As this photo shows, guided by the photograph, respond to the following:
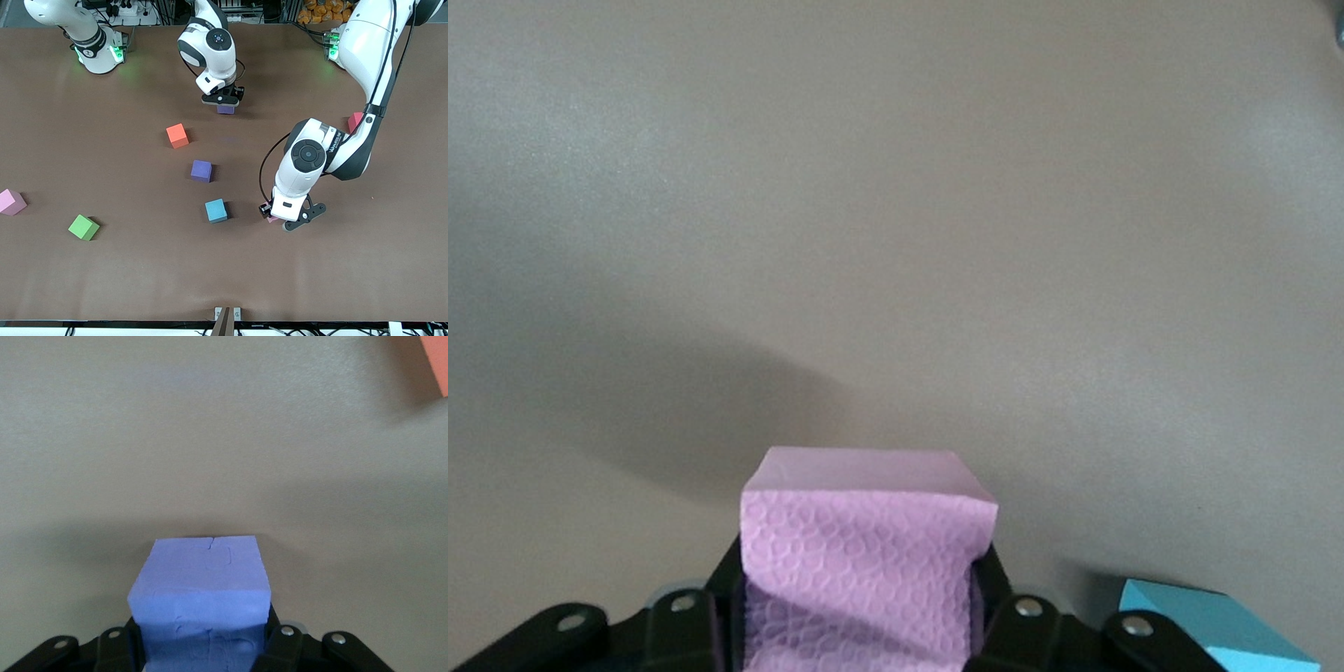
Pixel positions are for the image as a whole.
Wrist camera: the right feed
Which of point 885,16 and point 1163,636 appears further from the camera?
point 885,16

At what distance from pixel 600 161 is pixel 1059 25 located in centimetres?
22.1

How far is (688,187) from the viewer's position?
265 millimetres

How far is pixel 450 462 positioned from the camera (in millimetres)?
261

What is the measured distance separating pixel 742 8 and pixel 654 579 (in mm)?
266

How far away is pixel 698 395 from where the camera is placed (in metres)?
0.269

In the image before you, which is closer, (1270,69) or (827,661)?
(827,661)

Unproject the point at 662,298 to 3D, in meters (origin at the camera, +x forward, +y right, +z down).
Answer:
(0.266, -0.107, -0.017)

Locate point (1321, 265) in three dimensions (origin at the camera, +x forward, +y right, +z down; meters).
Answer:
(0.291, 0.216, -0.036)

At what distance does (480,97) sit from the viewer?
257 millimetres

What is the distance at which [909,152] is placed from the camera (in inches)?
10.73

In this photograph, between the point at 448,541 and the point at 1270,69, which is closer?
the point at 448,541

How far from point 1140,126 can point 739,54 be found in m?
0.191

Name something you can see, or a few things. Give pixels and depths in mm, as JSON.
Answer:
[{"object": "pink block", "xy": [862, 577], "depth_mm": 125}]

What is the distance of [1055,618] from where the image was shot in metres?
0.110

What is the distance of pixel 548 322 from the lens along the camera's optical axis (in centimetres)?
26.2

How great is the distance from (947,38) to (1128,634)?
25.7 cm

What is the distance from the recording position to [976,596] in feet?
0.419
